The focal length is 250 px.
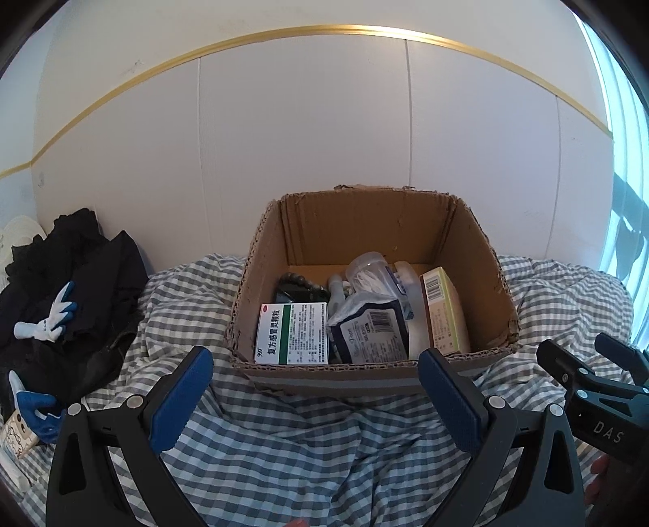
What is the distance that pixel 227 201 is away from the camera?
423 millimetres

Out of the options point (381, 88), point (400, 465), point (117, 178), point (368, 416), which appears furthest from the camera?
point (117, 178)

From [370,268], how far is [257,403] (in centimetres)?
21.6

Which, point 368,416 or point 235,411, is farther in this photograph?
point 368,416

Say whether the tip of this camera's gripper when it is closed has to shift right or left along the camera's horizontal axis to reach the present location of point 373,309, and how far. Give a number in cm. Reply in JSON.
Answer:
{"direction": "right", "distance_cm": 5.7}

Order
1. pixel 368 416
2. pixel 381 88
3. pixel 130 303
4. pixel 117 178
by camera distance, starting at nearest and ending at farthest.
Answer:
1. pixel 368 416
2. pixel 381 88
3. pixel 130 303
4. pixel 117 178

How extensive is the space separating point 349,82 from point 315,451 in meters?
0.51

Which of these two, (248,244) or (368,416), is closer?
(368,416)

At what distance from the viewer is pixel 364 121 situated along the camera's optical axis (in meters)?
0.34

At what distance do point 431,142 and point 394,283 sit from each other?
0.25 metres

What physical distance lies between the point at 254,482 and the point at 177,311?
0.792ft

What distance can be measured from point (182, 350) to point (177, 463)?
0.16m

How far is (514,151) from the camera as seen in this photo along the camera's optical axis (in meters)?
0.32

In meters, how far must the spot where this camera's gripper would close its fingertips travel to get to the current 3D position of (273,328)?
0.13

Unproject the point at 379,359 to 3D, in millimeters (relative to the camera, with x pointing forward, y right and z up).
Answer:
(265, 70, -95)

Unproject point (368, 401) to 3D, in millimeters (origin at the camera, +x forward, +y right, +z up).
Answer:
(278, 65, -157)

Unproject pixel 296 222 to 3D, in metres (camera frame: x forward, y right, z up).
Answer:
(0.343, -0.029, 0.074)

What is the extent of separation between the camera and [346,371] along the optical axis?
173mm

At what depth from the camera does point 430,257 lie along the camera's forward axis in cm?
37.7

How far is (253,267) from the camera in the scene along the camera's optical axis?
24.3 cm

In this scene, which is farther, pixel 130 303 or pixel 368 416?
pixel 130 303

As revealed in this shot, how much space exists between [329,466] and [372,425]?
0.262 feet

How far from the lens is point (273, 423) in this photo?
0.760 feet

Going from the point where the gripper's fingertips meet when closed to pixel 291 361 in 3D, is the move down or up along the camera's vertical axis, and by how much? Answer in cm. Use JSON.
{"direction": "down", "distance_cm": 4.6}

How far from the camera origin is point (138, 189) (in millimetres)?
415

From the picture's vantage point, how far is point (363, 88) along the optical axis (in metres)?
0.31

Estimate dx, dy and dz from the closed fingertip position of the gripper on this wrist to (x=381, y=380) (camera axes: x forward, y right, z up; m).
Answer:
(0.062, 0.055, -0.054)
